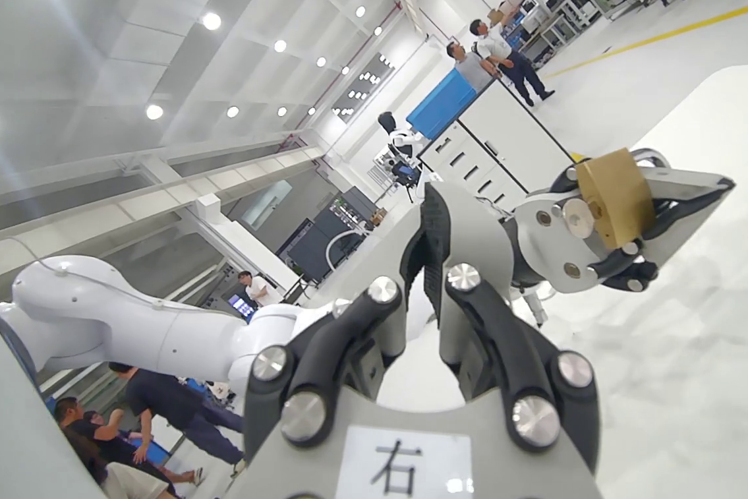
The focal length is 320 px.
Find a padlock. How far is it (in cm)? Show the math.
Pixel: (616, 199)
Opposite edges: (601, 156), (635, 239)
Size in pixels = √((635 - 601)² + (239 - 156)²) = 90 px
Real size ≈ 4.7 cm
Distance from the camera = focal length · real size / size in pixels = 320 · 4.7 / 90 = 16.7 cm
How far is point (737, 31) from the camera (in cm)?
179.4
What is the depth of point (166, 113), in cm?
365.0
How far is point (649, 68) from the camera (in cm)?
242.9
